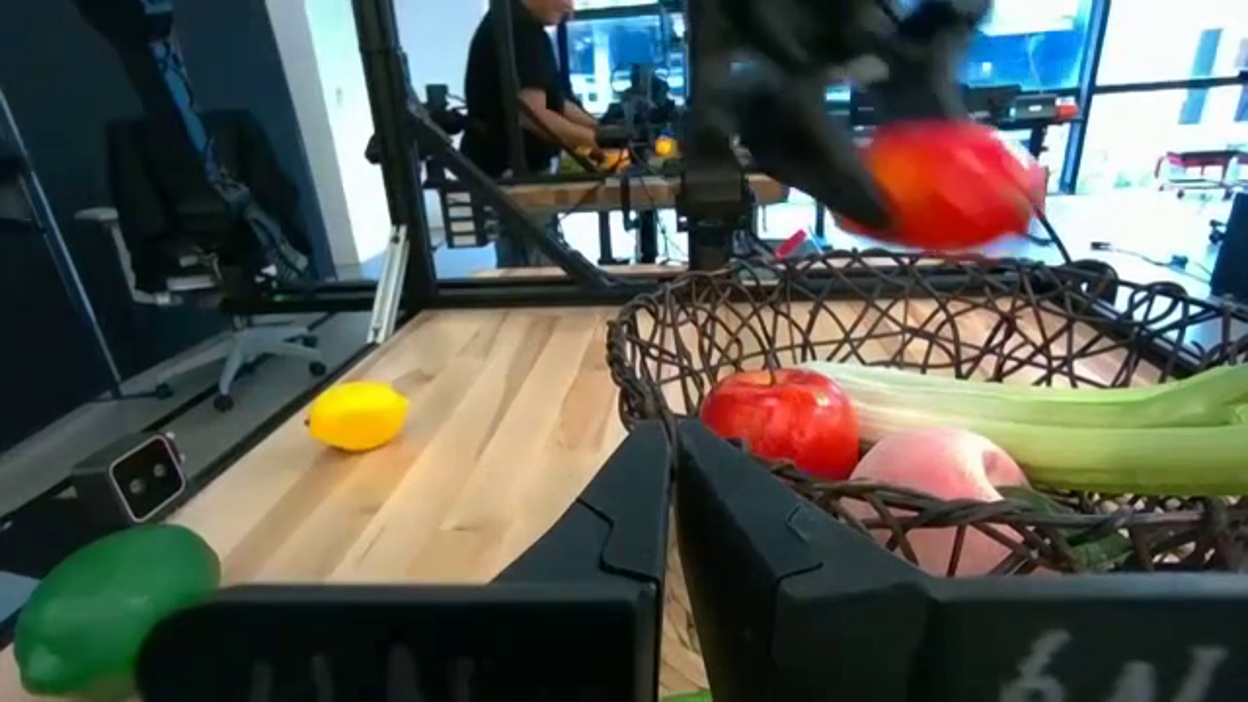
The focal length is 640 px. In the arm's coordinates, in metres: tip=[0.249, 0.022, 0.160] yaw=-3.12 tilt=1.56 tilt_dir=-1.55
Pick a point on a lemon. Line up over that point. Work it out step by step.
Lemon: at (357, 416)
Where the gripper would land: below the picture
Gap right in the picture ≈ -0.213 m
Gap up in the picture ≈ 0.320 m
Picture right, in the arm's axes = (cos(yaw), sin(yaw)) = (cos(-3.12), sin(-3.12)) = (-1.000, -0.022)
Picture up, in the arm's axes = (-sin(yaw), cos(yaw)) = (0.022, -1.000)
Move = gap right · picture right + gap up · picture up = -0.213 · (-1.000, -0.022) + 0.320 · (0.022, -1.000) = (0.220, -0.315) m
Goal = tip + move = (0.249, 0.022) + (0.220, -0.315) = (0.469, -0.293) m
Distance to move = √(0.220² + (-0.315)²) = 0.384 m
Already lined up (within 0.02 m)? 0.384 ≥ 0.02, so no
